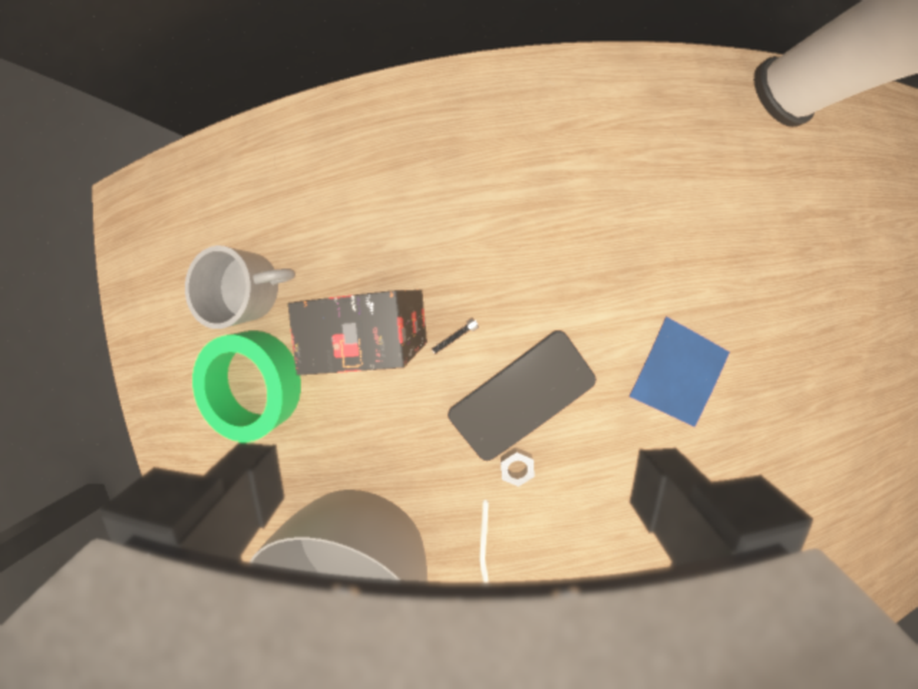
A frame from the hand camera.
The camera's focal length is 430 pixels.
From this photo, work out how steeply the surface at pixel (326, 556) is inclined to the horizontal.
0°

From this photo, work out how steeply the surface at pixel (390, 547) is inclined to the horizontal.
88°

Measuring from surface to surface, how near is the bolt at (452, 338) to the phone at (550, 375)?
5 centimeters

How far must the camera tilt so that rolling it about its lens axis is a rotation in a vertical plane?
82°

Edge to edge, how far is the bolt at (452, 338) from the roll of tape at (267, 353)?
14 centimeters

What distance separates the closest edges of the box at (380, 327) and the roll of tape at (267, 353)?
6 centimeters

